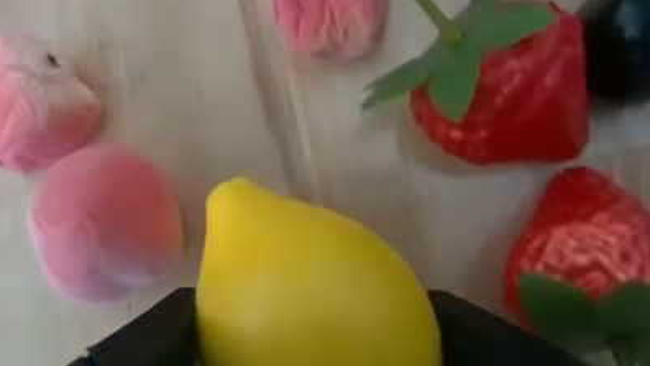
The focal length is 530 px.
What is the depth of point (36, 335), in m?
0.136
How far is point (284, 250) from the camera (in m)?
0.091
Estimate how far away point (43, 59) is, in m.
0.113
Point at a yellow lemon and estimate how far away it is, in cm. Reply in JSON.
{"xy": [317, 322], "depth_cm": 8.5}
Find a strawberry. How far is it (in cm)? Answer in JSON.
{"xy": [493, 82], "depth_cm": 8.9}
